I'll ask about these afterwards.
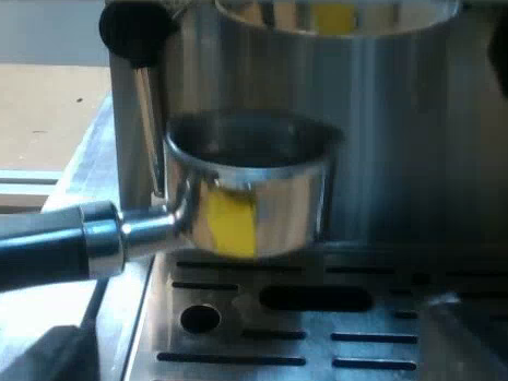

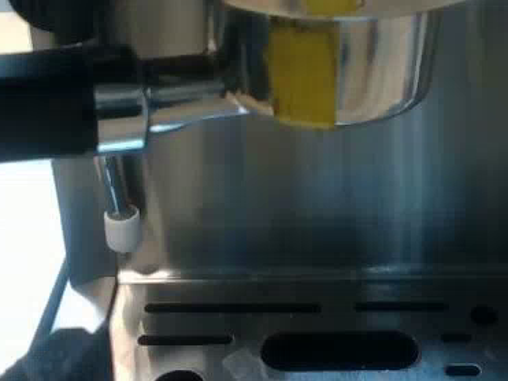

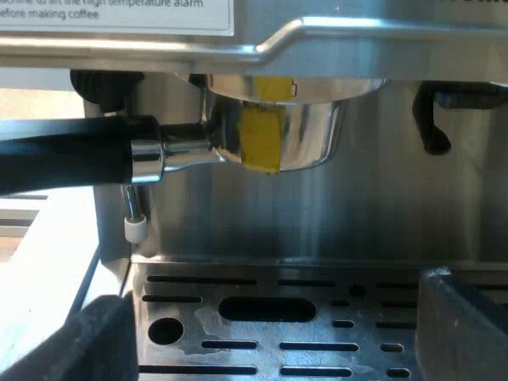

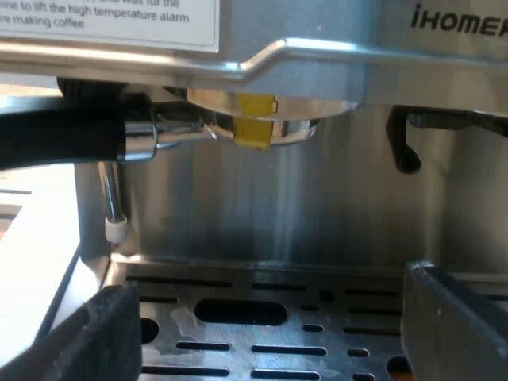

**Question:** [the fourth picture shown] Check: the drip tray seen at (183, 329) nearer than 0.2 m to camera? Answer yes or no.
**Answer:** No

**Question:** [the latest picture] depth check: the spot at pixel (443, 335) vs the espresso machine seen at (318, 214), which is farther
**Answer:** The espresso machine seen at (318, 214)

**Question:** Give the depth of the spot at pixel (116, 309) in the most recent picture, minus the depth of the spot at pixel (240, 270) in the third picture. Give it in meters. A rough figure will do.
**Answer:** -0.23 m

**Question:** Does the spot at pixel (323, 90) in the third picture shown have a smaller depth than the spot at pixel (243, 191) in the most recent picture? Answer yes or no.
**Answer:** Yes

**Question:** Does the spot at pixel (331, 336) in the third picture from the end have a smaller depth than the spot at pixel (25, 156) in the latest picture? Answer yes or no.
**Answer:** No

